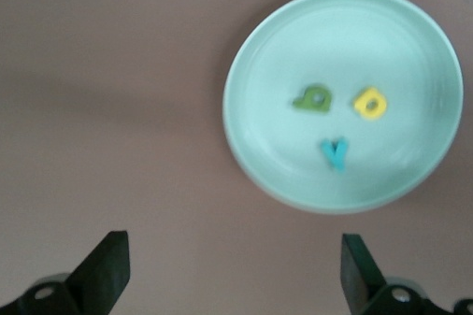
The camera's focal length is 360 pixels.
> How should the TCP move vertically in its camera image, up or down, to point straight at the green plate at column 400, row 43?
up
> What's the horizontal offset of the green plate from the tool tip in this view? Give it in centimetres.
right 12.7 cm
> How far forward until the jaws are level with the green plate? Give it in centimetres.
approximately 14.6 cm
